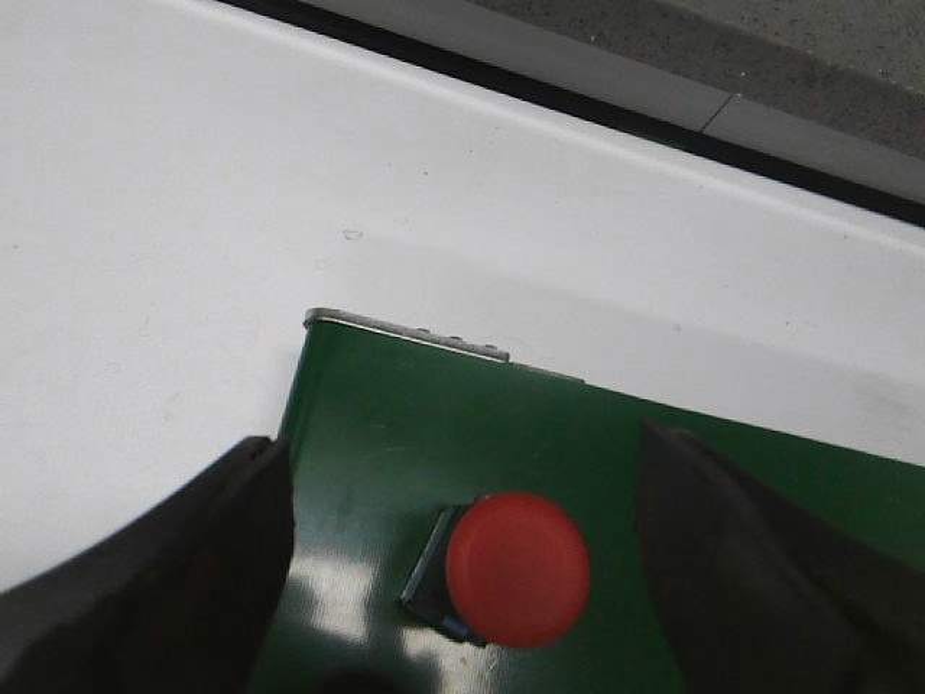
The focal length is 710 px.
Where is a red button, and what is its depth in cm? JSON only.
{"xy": [518, 567], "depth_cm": 18.5}
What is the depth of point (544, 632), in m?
0.179
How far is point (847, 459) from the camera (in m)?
0.296
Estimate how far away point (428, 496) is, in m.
0.257
